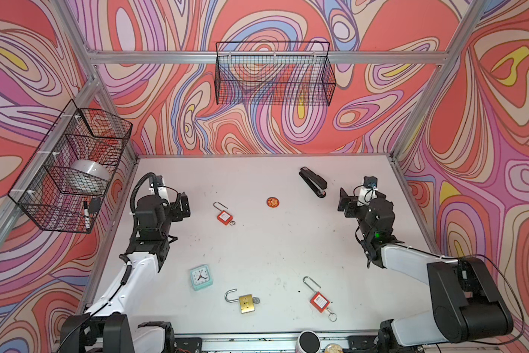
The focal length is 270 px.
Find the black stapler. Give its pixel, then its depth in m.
(318, 184), 1.083 m
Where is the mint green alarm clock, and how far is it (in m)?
(201, 278), 0.858 m
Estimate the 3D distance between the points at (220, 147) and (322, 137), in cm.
45.8
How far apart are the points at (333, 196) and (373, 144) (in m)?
0.359
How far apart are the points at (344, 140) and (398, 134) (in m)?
0.235
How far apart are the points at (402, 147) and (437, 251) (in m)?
0.467
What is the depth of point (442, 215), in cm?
98.1
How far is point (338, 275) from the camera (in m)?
0.892
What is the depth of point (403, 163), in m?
1.246
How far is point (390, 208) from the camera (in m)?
0.699
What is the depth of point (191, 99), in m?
1.068
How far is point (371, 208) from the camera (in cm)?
70.3
